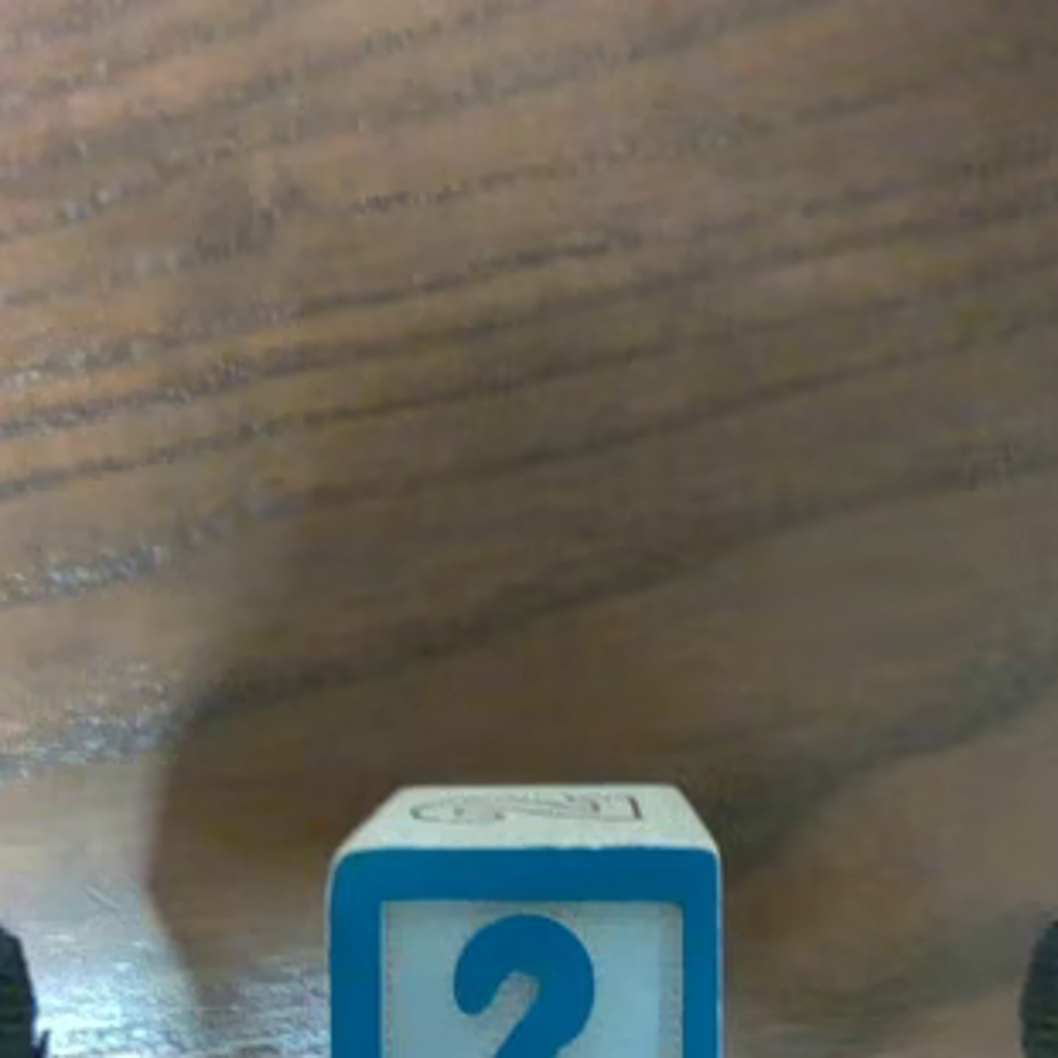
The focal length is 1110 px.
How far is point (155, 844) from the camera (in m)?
0.114
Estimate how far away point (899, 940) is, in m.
0.110
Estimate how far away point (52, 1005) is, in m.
0.114
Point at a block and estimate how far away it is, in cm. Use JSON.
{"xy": [517, 899], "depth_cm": 8.2}
